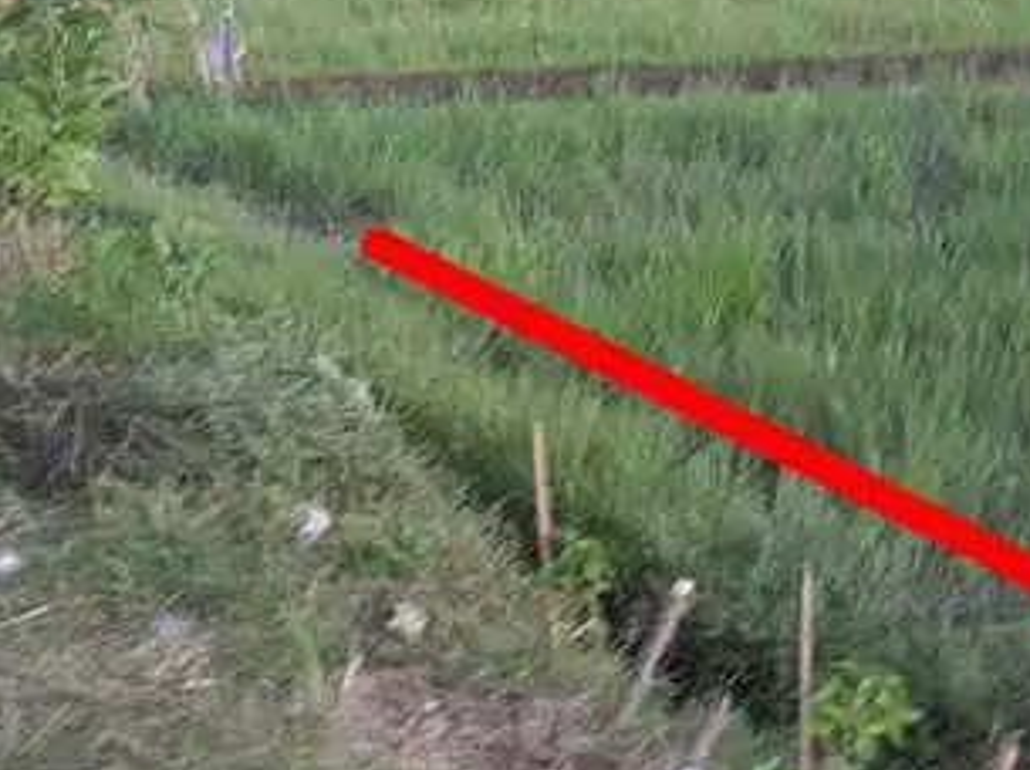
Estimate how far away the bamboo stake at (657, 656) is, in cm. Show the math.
Edge pixels: (689, 578), (619, 724)
True size ≈ 32.2 cm
Size in the image = sqrt((689 - 619)^2 + (724 - 578)^2) = 162 px
Focal length ≈ 2300 px
Depth = focal length * true size / size in the image = 2300 * 32.2 / 162 = 457.2 cm
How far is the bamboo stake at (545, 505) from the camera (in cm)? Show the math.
Edge pixels: (539, 424), (546, 568)
True size ≈ 35.0 cm
Size in the image = sqrt((546 - 539)^2 + (568 - 424)^2) = 144 px
Depth = focal length * true size / size in the image = 2300 * 35.0 / 144 = 559.0 cm
